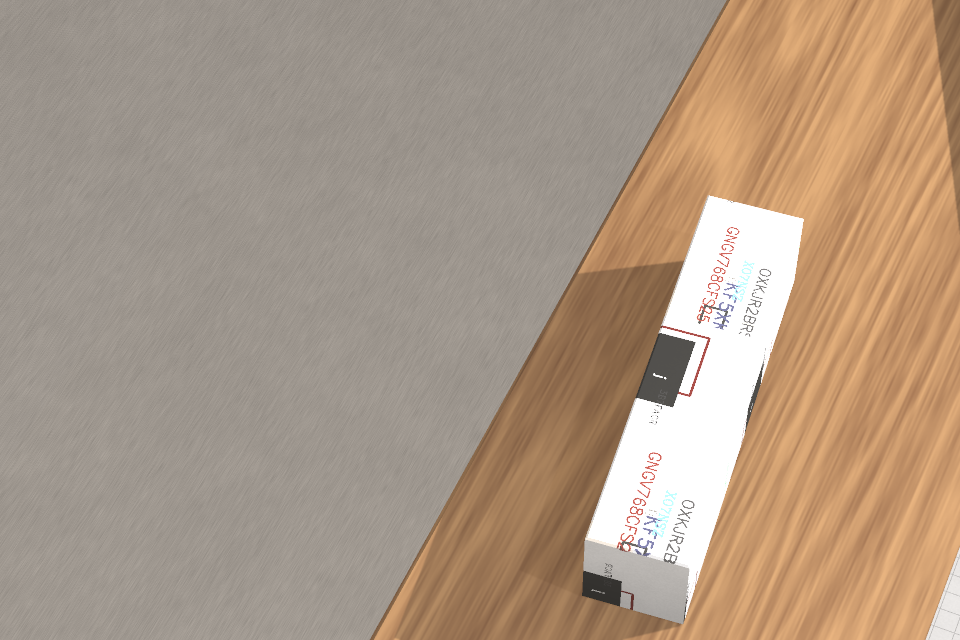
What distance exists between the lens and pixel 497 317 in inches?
86.78

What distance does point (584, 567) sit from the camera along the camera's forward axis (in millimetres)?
952

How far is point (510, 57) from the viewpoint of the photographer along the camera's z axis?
7.825ft

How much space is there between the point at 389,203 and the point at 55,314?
1.038 feet

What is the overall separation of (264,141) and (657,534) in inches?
56.53

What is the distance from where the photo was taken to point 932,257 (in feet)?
3.500

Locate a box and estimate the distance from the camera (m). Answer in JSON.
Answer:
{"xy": [691, 411], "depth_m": 0.969}

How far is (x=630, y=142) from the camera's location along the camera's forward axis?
7.617 feet

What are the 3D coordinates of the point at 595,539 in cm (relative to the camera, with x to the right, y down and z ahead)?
(4.3, 8.2, 93.5)

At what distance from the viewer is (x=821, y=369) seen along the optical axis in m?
1.033

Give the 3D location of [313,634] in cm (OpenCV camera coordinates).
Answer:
(-13.4, 25.3, 201.9)

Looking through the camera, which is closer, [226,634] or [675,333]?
[675,333]

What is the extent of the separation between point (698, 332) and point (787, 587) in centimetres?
10.6

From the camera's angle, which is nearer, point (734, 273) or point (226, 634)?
point (734, 273)

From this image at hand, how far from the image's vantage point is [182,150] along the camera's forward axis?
7.613 ft

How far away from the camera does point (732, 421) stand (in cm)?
96.6

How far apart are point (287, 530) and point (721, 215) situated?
1.104 m

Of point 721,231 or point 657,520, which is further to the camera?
point 721,231
